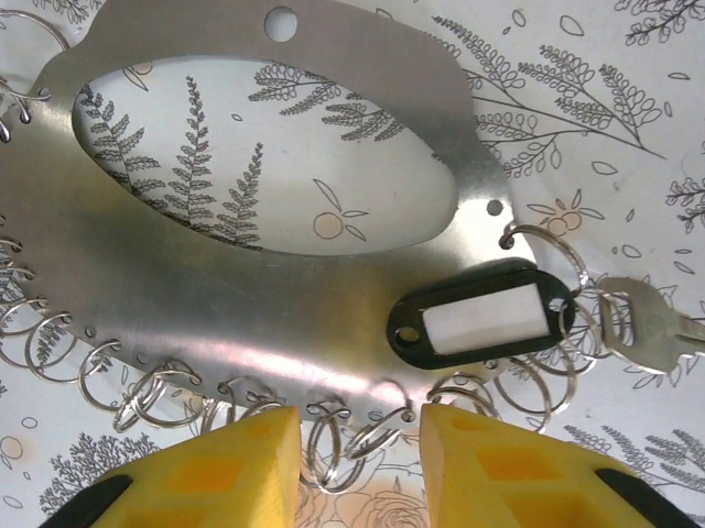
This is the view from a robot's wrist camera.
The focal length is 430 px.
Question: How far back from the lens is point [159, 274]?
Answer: 13.4 centimetres.

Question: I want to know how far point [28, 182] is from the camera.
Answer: 13.7 centimetres.

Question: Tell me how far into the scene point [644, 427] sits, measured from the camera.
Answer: 12.1 centimetres.

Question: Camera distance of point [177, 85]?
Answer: 12.5 centimetres.

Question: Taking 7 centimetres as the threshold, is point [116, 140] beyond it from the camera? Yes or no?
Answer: Yes.

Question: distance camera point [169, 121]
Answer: 12.7 centimetres.

